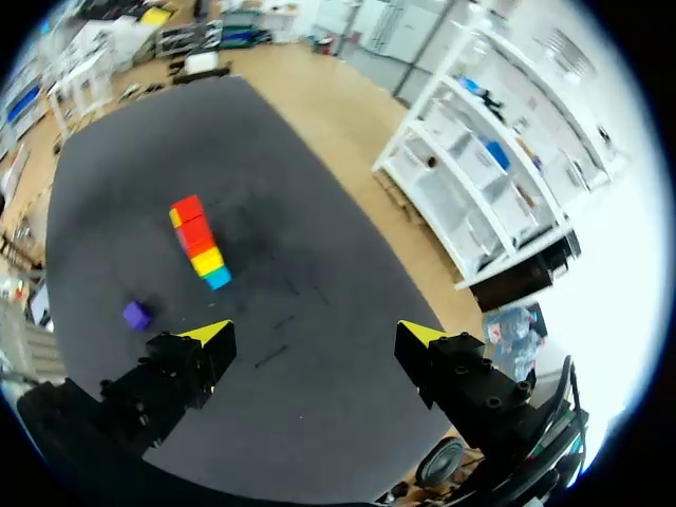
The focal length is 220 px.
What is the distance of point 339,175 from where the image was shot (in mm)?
1509

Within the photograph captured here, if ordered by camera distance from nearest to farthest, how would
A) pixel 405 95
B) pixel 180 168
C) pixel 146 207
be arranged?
1. pixel 146 207
2. pixel 180 168
3. pixel 405 95

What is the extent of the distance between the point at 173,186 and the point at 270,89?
2.053 m

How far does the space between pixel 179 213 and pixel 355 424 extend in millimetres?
386

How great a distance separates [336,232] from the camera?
409 mm

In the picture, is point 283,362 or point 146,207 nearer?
point 283,362

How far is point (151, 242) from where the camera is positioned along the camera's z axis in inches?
11.32

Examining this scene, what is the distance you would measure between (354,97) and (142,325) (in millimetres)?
2769

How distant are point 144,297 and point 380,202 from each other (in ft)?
4.880

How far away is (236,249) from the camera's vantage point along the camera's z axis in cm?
33.6

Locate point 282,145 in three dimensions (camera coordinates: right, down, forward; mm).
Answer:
(-95, -231, 468)

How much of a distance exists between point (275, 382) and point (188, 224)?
237 mm

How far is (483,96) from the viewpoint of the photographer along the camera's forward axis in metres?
0.861

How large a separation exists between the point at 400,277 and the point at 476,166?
106.8cm

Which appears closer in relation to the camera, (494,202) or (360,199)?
(494,202)

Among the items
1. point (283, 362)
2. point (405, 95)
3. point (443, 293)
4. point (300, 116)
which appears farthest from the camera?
point (405, 95)

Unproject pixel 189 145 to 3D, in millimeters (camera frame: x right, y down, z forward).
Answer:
(-296, -223, 391)

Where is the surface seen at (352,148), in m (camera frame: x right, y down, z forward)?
(0.231, -0.802, 1.697)

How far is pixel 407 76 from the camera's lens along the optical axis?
2255 mm

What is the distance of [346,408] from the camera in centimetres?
27.8

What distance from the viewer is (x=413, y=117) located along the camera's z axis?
117.2 cm

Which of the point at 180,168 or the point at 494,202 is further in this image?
the point at 494,202

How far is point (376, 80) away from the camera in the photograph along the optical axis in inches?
105.25
